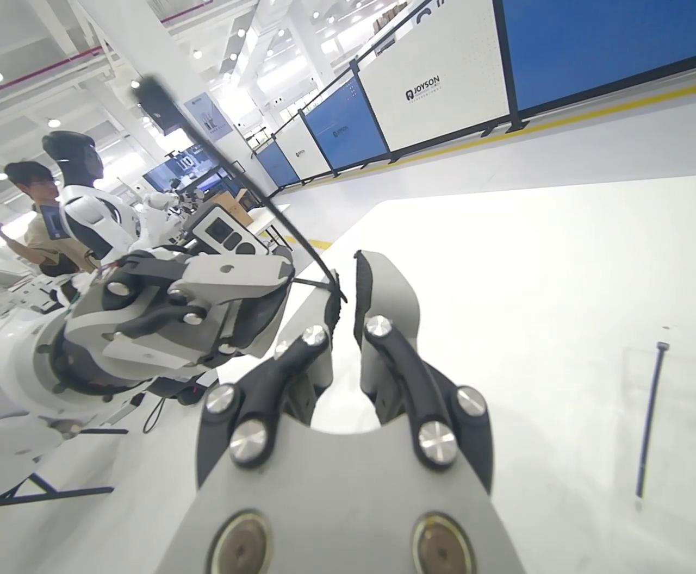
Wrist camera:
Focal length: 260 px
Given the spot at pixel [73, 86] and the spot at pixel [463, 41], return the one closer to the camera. The spot at pixel [463, 41].
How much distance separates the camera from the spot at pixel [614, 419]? Estimated at 0.18 meters.
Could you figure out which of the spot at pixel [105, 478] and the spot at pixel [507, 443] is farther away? Looks like the spot at pixel [105, 478].
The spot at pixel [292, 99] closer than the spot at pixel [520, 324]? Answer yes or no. No
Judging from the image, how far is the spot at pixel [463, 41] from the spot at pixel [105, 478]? It's about 3.88 meters.
